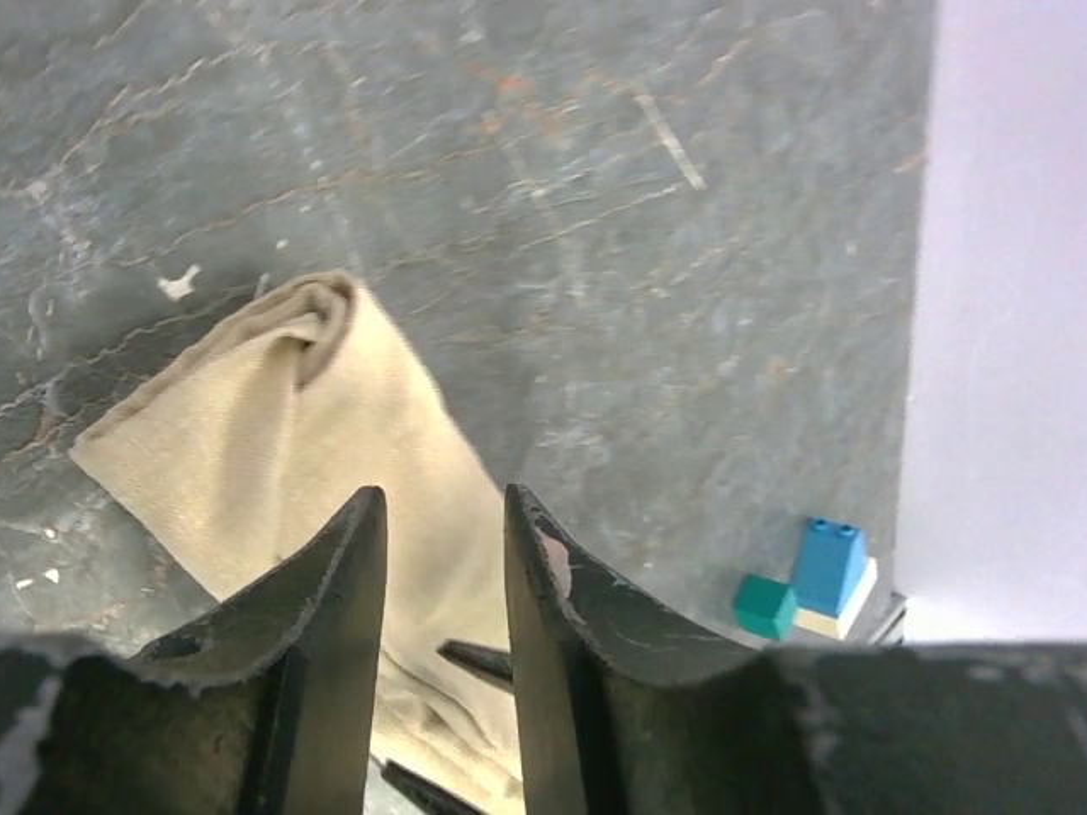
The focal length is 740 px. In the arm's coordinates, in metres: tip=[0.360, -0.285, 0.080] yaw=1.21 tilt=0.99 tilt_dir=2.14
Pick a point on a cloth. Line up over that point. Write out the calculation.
Cloth: pixel (292, 415)
Where the gripper would land: (311, 464)
Offset right in the image ≈ -0.007 m
Offset up in the image ≈ 0.013 m
Image right, in the arm's axes = (cos(yaw), sin(yaw)) = (cos(1.21), sin(1.21)) = (0.353, 0.936)
Image up, in the arm's axes = (-sin(yaw), cos(yaw)) = (-0.936, 0.353)
Move = offset right · image right + offset up · image up = -0.007 · (0.353, 0.936) + 0.013 · (-0.936, 0.353) = (-0.015, -0.002) m
Target = tip + move = (0.360, -0.285) + (-0.015, -0.002) = (0.345, -0.287) m
Distance to move = √((-0.015)² + (-0.002)²) = 0.015 m
Lined up before moving (within 0.02 m)? 0.015 < 0.02, so yes
